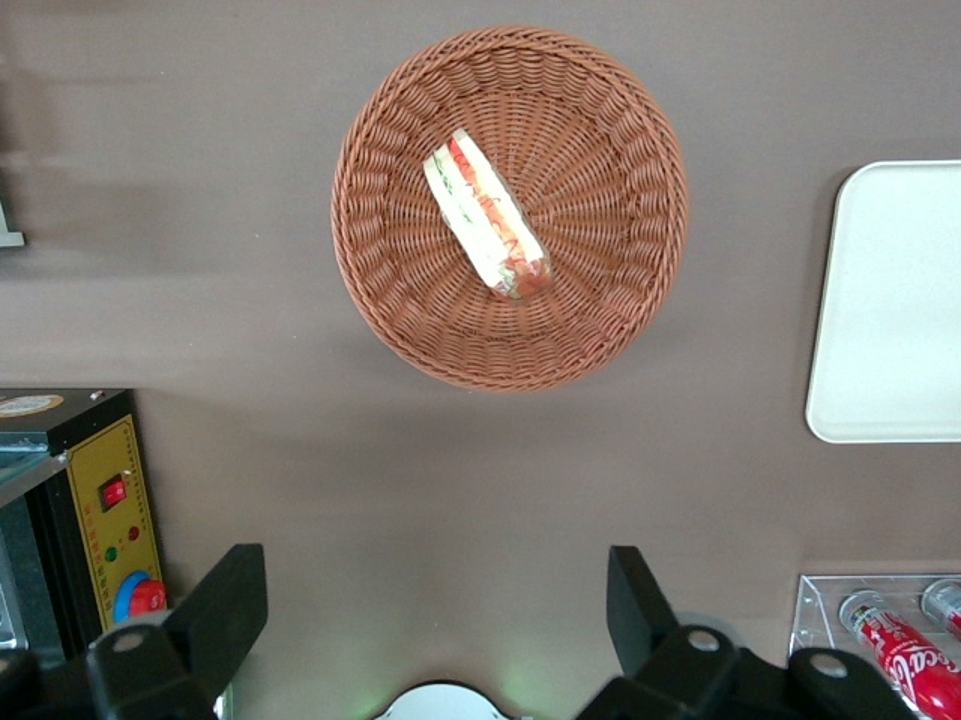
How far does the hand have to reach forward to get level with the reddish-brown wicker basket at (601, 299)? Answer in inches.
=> approx. 15.0 inches
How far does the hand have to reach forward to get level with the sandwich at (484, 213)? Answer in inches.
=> approx. 11.7 inches
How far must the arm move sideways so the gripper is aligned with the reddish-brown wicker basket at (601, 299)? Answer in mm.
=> right 121 millimetres
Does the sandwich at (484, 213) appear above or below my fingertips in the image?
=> above
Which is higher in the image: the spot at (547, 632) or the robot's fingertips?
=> the robot's fingertips
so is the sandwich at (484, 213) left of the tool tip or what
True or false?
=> false
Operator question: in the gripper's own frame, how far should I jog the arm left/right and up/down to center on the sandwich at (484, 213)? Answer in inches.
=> right 0.5 inches, up 4.7 inches
